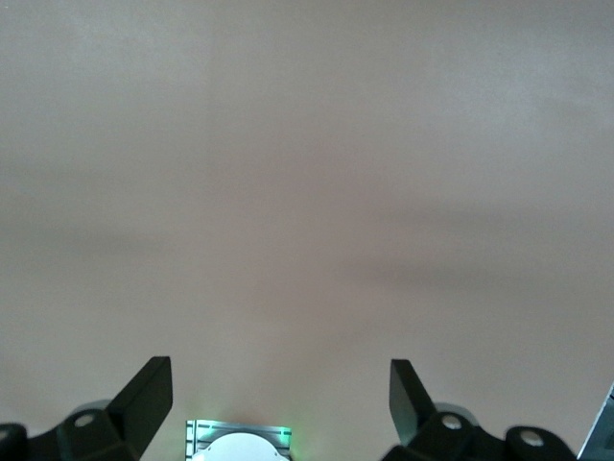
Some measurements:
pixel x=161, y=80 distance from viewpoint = 501mm
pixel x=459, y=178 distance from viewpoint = 553mm
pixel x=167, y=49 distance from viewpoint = 490mm
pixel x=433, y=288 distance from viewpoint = 609mm
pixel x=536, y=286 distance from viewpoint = 612mm
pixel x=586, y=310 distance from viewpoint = 629mm
